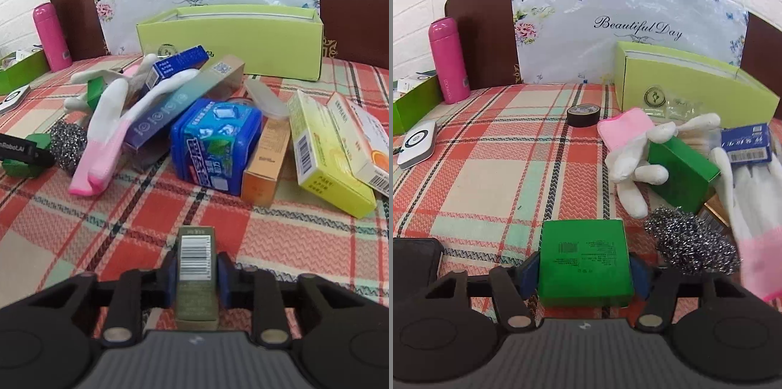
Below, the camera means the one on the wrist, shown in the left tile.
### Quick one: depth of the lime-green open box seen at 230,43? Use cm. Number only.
33.5

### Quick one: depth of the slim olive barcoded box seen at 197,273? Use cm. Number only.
12.5

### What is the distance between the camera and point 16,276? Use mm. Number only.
174

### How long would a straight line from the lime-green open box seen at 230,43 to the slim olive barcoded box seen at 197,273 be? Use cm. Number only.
33.2

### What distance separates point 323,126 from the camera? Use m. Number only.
0.200

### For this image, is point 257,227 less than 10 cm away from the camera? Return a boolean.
False

